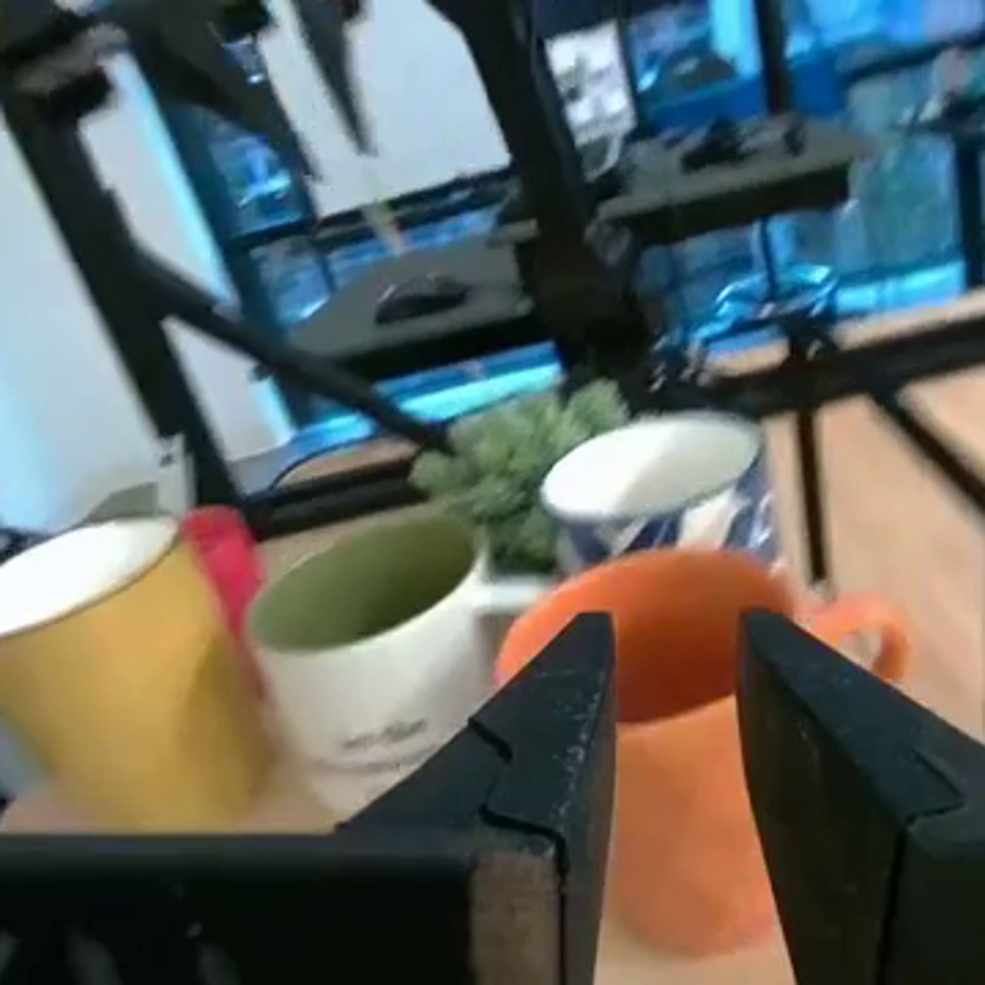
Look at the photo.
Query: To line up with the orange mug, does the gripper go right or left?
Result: right
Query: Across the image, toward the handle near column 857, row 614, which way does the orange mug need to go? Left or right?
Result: right
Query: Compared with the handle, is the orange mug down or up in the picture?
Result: down
